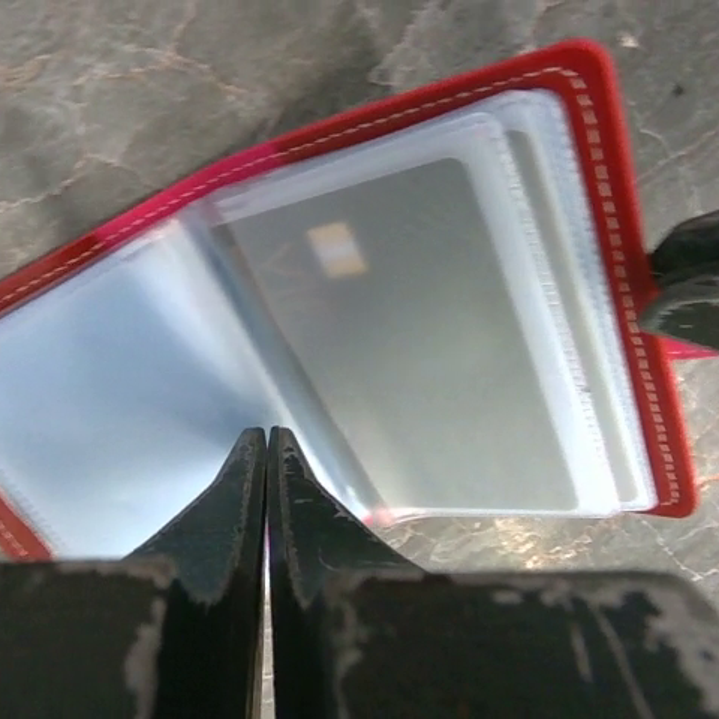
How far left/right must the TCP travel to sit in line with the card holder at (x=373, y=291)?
2.1 cm right

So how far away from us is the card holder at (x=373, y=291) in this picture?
Around 12.2 cm

